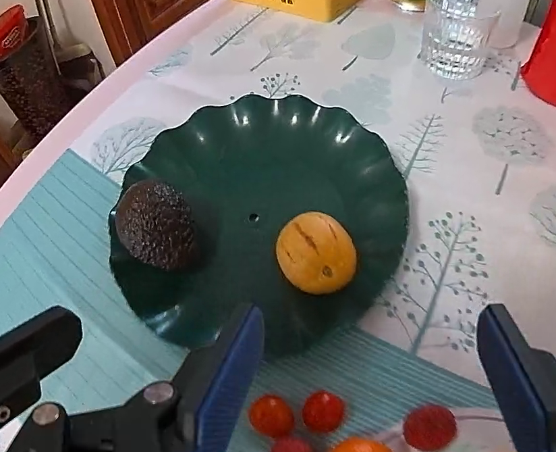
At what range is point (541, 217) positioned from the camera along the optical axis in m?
0.302

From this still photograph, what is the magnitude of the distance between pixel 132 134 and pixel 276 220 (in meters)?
0.202

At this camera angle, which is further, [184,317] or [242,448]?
[184,317]

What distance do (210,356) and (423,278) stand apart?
233 mm

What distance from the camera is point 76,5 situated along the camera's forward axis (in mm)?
1163

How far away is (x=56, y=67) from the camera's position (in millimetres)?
1203

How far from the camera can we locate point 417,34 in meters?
0.454

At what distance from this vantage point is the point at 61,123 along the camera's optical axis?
450 mm

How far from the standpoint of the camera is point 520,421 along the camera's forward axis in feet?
0.237

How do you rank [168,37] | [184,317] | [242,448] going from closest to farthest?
[242,448] → [184,317] → [168,37]

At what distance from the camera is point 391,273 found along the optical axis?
10.75 inches

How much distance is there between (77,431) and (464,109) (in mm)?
416

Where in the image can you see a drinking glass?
(455, 32)

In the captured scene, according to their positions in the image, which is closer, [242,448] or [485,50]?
[242,448]

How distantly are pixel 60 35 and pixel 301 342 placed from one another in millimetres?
1522

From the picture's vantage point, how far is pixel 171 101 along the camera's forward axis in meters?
0.436

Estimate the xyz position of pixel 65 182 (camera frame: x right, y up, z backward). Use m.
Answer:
(-0.228, 0.041, -0.395)

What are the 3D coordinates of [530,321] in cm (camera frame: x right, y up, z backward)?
(18.5, -7.5, -26.1)
